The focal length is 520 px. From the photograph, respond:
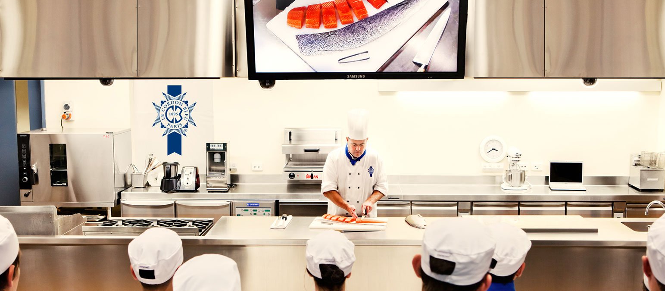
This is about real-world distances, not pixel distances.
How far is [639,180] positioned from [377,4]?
160 inches

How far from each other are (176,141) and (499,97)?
147 inches

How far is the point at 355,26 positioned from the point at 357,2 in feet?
0.44

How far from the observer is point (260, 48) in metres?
3.05

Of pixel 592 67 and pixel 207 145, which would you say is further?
pixel 207 145

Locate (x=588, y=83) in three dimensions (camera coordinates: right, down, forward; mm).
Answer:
(1574, -378, 3166)

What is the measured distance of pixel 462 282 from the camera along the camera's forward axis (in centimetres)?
148

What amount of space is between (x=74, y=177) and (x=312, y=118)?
259cm

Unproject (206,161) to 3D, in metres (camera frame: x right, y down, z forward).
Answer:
(-1.48, 0.19, 6.09)

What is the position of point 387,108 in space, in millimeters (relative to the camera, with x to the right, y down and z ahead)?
(625, -418, 5905)

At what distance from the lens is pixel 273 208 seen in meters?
5.40

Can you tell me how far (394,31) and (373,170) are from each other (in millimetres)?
1460

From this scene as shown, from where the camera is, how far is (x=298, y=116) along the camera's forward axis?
5.95 metres

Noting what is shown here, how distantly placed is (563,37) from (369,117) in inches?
121

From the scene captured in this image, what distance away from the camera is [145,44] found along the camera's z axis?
308 cm

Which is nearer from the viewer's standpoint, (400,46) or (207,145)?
(400,46)

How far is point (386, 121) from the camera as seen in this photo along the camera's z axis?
5920mm

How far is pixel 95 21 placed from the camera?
3.09 metres

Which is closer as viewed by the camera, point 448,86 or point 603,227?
point 603,227

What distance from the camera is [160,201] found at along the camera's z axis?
18.0 ft

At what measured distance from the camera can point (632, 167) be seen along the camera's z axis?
18.5ft
